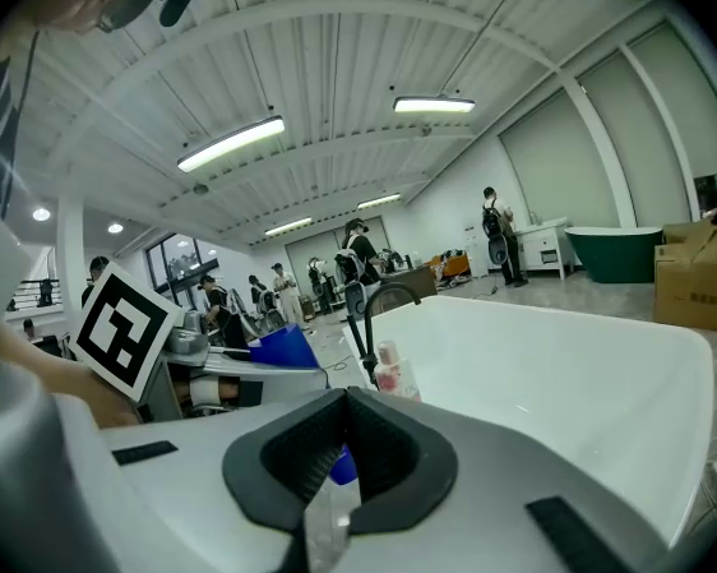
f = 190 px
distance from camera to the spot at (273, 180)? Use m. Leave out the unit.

2.81

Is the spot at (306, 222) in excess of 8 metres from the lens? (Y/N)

N

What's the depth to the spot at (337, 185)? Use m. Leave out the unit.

3.84

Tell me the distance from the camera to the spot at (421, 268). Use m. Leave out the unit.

2.08

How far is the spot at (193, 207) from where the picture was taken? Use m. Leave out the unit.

2.44

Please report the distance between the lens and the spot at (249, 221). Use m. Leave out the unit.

3.85

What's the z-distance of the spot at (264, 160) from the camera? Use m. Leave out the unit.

2.23

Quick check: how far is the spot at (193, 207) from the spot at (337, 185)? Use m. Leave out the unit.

2.79

